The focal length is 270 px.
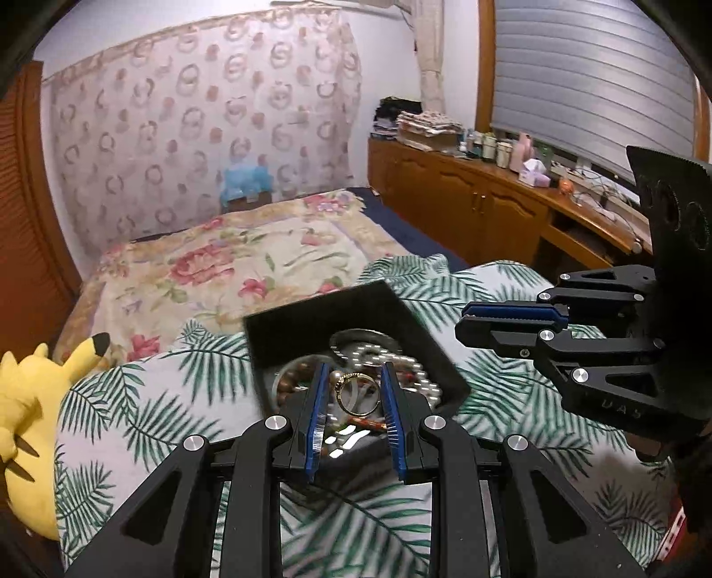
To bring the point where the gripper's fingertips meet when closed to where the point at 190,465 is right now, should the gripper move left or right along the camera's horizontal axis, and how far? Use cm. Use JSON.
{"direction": "left", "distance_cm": 4.5}

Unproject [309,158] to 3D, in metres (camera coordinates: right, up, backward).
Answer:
(-0.344, 1.056, -1.795)

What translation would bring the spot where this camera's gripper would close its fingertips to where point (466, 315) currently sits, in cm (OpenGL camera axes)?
(6.0, 2.8, -0.9)

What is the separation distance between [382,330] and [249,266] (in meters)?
0.739

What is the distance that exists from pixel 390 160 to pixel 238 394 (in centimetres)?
196.3

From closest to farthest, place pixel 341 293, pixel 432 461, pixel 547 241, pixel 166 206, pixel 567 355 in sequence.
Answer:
pixel 432 461 → pixel 567 355 → pixel 341 293 → pixel 547 241 → pixel 166 206

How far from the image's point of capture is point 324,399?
9.8 centimetres

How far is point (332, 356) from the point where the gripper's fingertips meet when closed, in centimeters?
12.8

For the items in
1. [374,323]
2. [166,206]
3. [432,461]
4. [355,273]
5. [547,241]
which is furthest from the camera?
[166,206]

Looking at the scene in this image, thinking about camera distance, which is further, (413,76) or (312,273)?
(413,76)

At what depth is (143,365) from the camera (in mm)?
220

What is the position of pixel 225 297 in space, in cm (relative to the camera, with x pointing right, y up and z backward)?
(-38.3, 1.6, -74.3)

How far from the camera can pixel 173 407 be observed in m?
0.193

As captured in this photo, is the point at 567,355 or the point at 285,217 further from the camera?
the point at 285,217

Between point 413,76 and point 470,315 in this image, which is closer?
point 470,315

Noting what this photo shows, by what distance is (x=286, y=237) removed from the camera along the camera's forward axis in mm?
1032

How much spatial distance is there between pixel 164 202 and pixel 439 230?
6.125ft

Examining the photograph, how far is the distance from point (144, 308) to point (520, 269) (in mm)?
994

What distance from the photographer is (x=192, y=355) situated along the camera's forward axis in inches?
9.25

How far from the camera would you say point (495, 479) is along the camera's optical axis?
0.060 m

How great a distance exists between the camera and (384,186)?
1976 mm

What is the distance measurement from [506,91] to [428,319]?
1863 mm

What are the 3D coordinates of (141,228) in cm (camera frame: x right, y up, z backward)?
(-153.3, 53.0, -146.4)

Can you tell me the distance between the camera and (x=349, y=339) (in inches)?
10.04

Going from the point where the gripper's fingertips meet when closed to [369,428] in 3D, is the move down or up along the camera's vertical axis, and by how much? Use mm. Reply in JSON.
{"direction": "down", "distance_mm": 60}

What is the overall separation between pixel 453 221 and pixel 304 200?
33.27 inches

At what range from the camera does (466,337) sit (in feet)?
0.445
